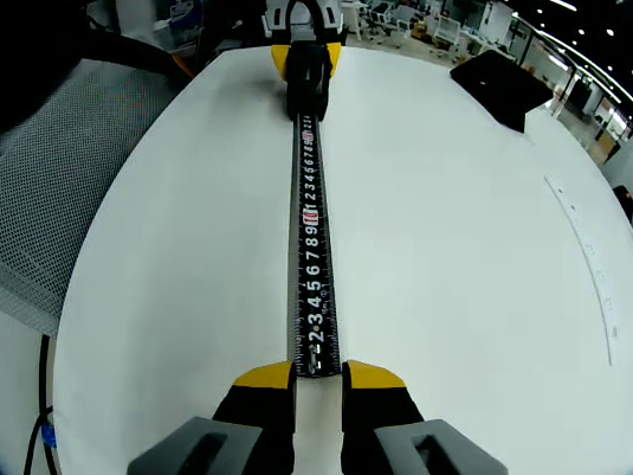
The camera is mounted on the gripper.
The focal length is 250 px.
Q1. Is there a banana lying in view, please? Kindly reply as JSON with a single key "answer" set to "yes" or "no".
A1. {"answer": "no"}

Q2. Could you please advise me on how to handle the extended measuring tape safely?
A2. Keep a firm hold on the end and let it retract slowly so that it doesn't snap back.

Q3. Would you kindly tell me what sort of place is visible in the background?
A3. An indoor office-like space

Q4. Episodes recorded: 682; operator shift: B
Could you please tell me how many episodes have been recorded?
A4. 682 episodes

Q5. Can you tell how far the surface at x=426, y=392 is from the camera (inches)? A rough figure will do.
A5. 5 in from the camera.

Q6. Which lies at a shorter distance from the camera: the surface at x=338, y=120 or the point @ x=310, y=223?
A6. The point @ x=310, y=223 is the nearer one.

